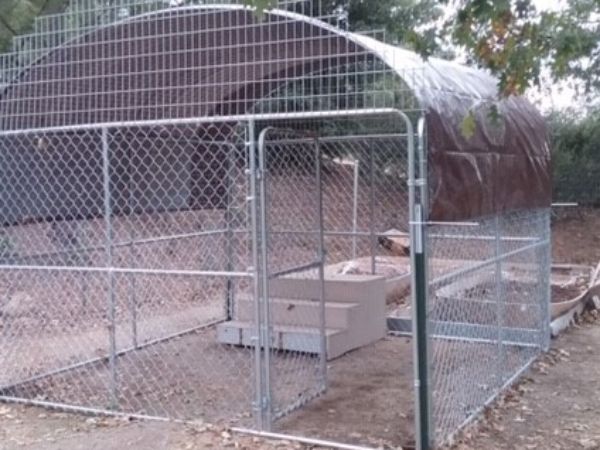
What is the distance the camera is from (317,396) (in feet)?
22.0

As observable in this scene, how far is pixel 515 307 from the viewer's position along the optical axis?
8774 mm

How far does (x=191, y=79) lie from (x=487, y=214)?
94.7 inches

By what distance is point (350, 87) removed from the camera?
7.74 m

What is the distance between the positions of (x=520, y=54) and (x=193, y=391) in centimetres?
391

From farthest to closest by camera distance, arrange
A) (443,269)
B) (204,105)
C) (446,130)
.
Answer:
1. (443,269)
2. (204,105)
3. (446,130)

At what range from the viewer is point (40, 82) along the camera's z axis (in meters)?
6.86

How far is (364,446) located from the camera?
5.51 m

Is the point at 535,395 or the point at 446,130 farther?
the point at 535,395

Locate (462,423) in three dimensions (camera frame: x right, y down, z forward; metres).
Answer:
(1.07, 1.32, 5.91)

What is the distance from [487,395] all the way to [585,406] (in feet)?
2.31

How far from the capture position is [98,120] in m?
6.96

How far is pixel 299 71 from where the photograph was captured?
6.87 metres

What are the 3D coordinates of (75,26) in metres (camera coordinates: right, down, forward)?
(-1.80, -1.59, 6.97)

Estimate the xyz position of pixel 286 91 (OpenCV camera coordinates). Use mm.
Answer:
(-134, -1326, 8712)

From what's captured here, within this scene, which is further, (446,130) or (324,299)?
(324,299)

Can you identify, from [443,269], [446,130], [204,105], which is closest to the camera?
[446,130]

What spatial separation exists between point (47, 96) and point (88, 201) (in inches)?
48.7

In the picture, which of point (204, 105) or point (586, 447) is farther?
point (204, 105)

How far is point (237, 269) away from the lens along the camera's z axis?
9905 mm

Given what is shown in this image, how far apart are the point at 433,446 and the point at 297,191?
24.5 feet

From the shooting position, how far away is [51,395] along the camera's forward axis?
672 centimetres

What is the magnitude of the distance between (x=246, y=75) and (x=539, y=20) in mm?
2835
